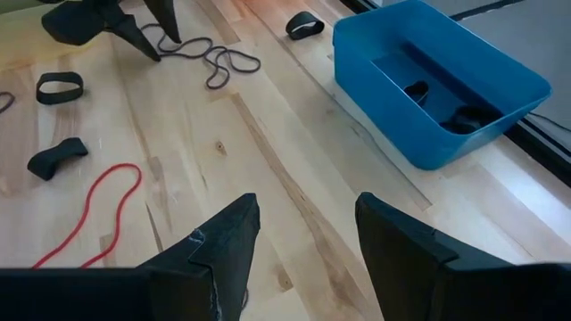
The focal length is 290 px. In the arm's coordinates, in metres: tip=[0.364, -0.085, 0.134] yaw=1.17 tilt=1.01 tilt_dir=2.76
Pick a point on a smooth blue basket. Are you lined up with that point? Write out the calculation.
Smooth blue basket: at (401, 45)
Going straight down, the gripper lands at: (304, 293)
Error right in the image ≈ 0.138 m
Error up in the image ≈ 0.295 m
Image right, in the arm's axes = (cos(yaw), sin(yaw)) = (cos(1.17), sin(1.17)) = (0.390, 0.921)
Image up, in the arm's axes = (-sin(yaw), cos(yaw)) = (-0.921, 0.390)
Move = error right · image right + error up · image up = 0.138 · (0.390, 0.921) + 0.295 · (-0.921, 0.390) = (-0.218, 0.242) m
New position = tip + move = (0.364, -0.085) + (-0.218, 0.242) = (0.146, 0.157) m
Distance to move = √((-0.218)² + 0.242²) = 0.326 m
Lined up (within 0.02 m)? 0.326 ≥ 0.02, so no
